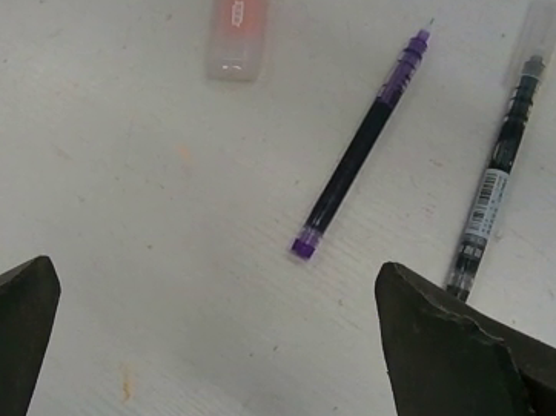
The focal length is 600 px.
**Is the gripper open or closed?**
The gripper is open, with its two dark fingers spread well apart.

**Distance of the purple pen at pixel (364, 146) from the lens? Measure in inches. Reply in plain English.**
It's roughly 10.4 in from the lens.

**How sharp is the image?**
The image is somewhat soft and grainy, though the main objects are still recognisable.

**What's the straight distance from pixel (148, 20) over to the black pen at pixel (492, 180)? Measure in inches. Reply in plain English.**
The distance is about 6.8 in.

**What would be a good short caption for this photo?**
Pens on a pale tabletop below a gripper

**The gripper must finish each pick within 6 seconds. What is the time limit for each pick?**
Each pick must be finished within 6 seconds.

